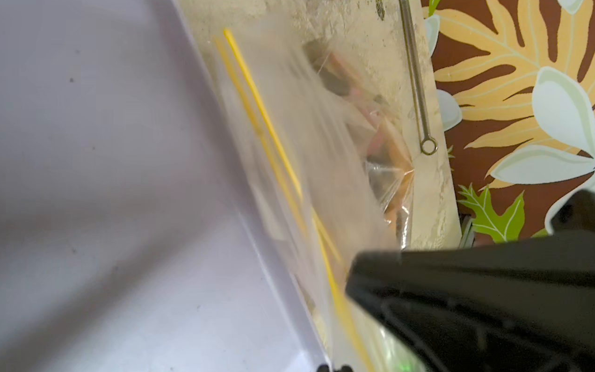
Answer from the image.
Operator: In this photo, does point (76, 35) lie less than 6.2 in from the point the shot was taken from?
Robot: yes
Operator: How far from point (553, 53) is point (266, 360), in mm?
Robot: around 488 mm
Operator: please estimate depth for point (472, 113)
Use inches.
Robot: around 18.7 in
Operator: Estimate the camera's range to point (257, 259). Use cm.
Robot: around 16.9 cm
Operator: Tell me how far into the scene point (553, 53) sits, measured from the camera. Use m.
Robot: around 0.389 m
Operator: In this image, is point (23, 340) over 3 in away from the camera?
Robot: yes
